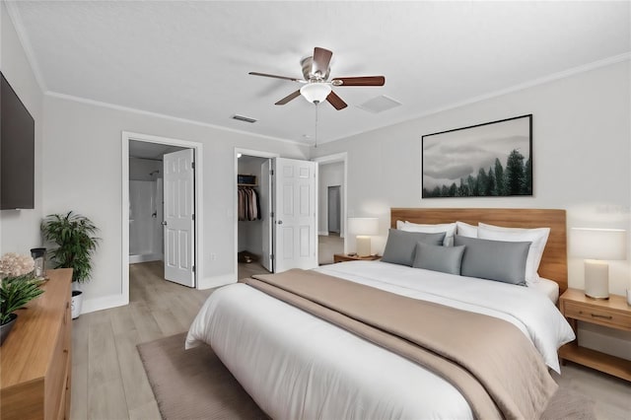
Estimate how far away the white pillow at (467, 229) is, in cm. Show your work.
Edge pixels: (456, 228), (477, 231)
True span ≈ 22.4 cm
Span in the image = √((477 − 456)² + (231 − 228)²) = 21 px
Focal length ≈ 290 px
Depth = focal length × true span / span in the image = 290 × 22.4 / 21 = 309.3 cm
